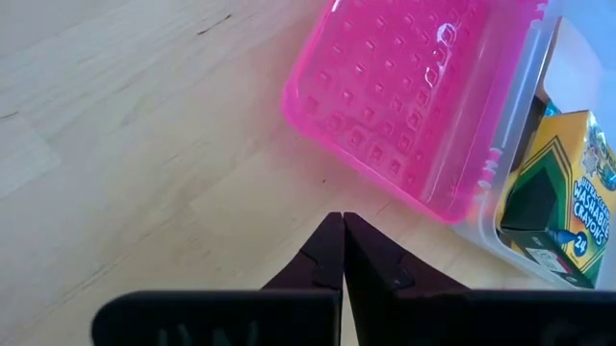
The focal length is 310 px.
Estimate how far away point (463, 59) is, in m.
0.219
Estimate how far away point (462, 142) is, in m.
0.209
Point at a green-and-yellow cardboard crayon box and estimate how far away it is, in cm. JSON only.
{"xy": [561, 200], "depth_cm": 18.9}
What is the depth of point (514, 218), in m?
0.198
